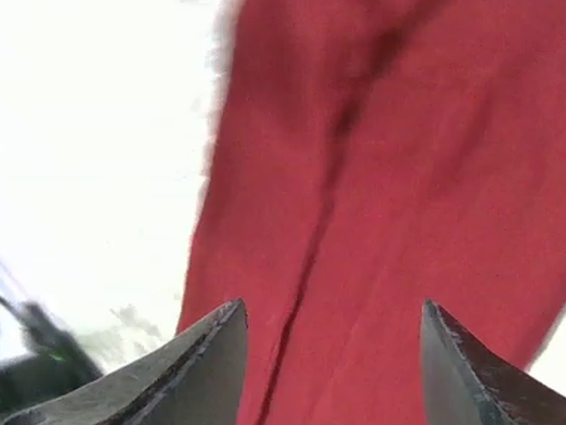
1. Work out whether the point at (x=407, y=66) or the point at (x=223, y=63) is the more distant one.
the point at (x=223, y=63)
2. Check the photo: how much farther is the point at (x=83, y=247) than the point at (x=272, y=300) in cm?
22.2 cm
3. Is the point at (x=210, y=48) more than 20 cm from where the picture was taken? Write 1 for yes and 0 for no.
1
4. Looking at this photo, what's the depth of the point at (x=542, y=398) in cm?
8.1 cm
